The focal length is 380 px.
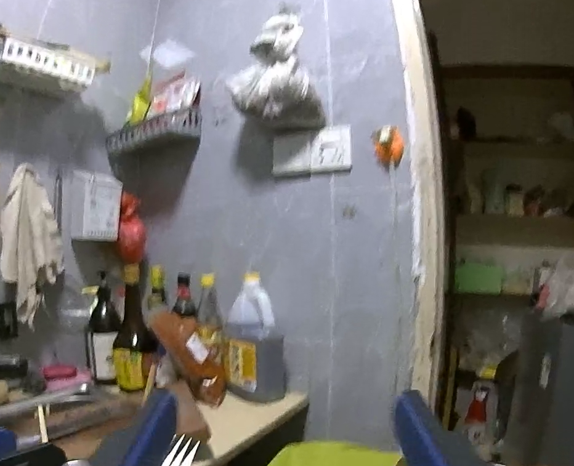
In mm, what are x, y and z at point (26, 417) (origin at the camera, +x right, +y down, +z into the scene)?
(-507, 333, 537)

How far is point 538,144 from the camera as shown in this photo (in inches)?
62.44

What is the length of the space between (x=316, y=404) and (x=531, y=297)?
4.490 feet

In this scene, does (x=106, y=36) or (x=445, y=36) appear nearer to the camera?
(x=106, y=36)

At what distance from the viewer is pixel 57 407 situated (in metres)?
0.601

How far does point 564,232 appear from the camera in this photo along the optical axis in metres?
1.541

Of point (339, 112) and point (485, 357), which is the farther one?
point (485, 357)

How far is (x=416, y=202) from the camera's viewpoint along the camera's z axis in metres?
0.676

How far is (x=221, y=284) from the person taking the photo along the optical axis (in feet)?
2.791

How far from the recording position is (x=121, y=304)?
0.828m

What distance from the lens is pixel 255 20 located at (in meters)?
0.867

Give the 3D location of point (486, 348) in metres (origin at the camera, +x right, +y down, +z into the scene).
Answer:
(0.996, 0.536, 1.623)

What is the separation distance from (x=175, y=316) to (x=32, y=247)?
1.165 ft

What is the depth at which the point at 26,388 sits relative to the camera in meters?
0.630

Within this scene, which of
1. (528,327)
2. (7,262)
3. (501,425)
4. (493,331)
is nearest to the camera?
(7,262)

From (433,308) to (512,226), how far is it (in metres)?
1.362

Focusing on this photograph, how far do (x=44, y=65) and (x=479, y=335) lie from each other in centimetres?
198.3

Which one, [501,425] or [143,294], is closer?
[143,294]

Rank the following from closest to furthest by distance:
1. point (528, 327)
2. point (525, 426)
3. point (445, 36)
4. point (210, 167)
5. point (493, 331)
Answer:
point (210, 167)
point (525, 426)
point (528, 327)
point (493, 331)
point (445, 36)

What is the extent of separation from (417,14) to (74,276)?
3.289 feet

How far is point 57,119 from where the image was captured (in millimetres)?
786

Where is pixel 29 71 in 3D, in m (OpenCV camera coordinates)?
(-0.537, -0.373, 0.618)

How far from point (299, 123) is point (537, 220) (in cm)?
151.0
